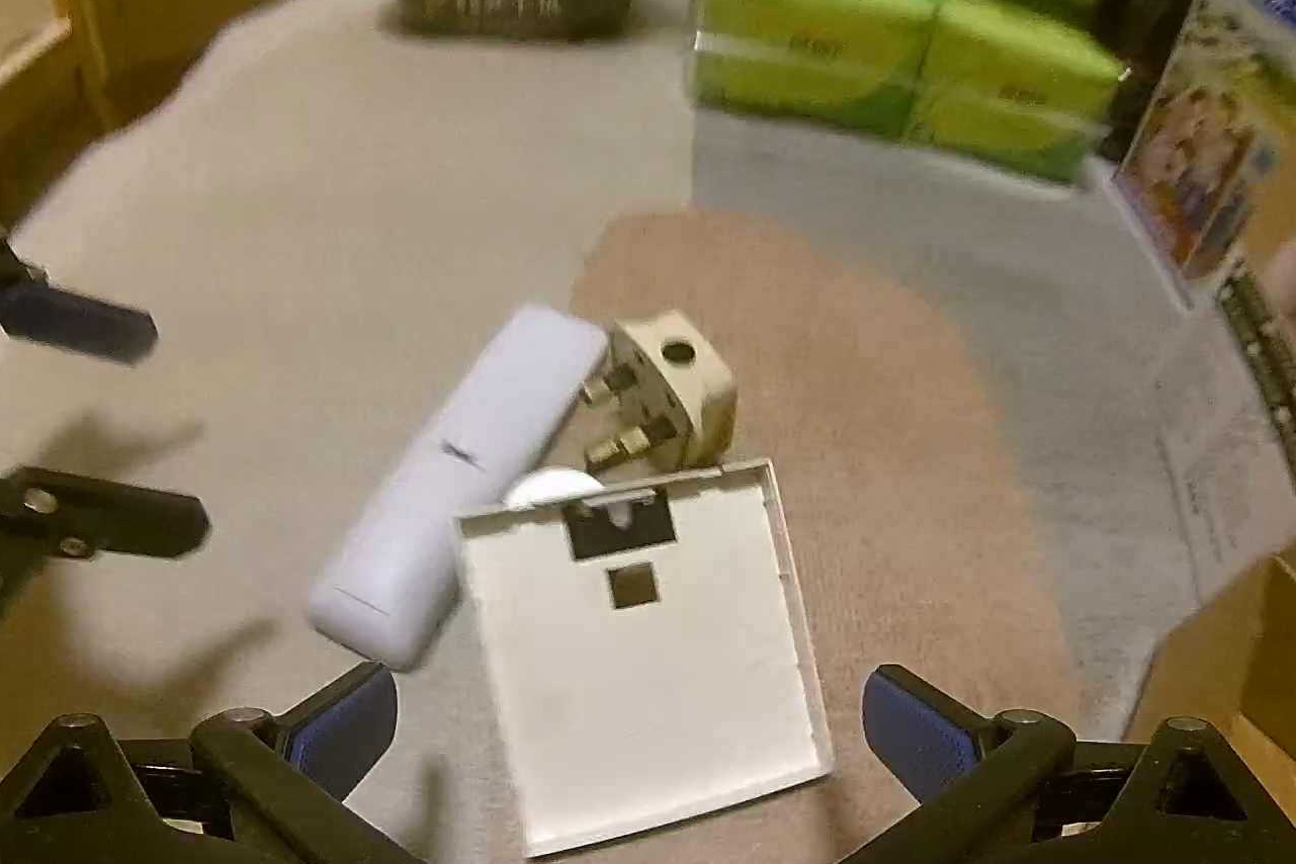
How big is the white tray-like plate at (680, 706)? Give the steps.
Actual span: about 8.5 cm
Opposite edges: (610, 490), (685, 818)
Span in the image = sqrt((685 - 610)^2 + (818 - 490)^2) = 336 px
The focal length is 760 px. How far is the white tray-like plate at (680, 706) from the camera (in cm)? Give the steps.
Depth = focal length * actual span / span in the image = 760 * 8.5 / 336 = 19.2 cm
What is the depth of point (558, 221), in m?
0.32
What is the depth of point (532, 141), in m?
0.37
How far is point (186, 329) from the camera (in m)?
0.27
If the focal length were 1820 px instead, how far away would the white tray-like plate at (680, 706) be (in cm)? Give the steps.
Depth = focal length * actual span / span in the image = 1820 * 8.5 / 336 = 46.0 cm
